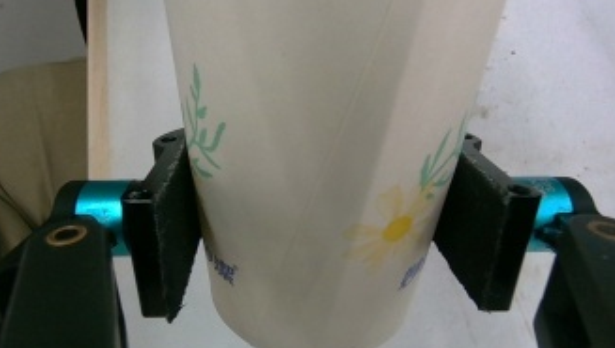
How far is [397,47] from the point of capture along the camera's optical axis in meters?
0.061

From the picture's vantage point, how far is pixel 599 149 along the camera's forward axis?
202mm

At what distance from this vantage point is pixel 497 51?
223 millimetres

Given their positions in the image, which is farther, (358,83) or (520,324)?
(520,324)

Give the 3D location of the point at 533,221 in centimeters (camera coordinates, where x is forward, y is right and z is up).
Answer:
(7.6, 4.0, -0.9)

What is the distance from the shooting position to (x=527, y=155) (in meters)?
0.200

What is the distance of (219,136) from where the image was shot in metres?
0.072

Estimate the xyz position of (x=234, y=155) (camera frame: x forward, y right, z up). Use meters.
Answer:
(0.072, -0.013, 0.003)

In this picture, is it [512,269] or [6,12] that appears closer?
[512,269]

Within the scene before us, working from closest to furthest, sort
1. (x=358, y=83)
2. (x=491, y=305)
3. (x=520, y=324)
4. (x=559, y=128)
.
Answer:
(x=358, y=83), (x=491, y=305), (x=520, y=324), (x=559, y=128)

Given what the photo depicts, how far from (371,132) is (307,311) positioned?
42 mm

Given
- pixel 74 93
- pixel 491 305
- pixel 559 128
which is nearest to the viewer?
pixel 491 305

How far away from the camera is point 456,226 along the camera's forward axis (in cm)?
9.2

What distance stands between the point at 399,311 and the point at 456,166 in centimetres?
3.6

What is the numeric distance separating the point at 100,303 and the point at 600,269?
0.072m

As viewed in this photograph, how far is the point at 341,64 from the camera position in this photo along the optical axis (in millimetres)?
61

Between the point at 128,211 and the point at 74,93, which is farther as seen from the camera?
the point at 74,93

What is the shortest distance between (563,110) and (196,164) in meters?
0.198

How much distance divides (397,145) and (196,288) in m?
0.129

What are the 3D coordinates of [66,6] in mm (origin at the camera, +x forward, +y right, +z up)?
(1011, -622, 433)

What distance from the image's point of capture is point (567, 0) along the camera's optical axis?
0.239 meters

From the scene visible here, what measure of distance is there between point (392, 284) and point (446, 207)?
2.2 centimetres

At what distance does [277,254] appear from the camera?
0.263 ft
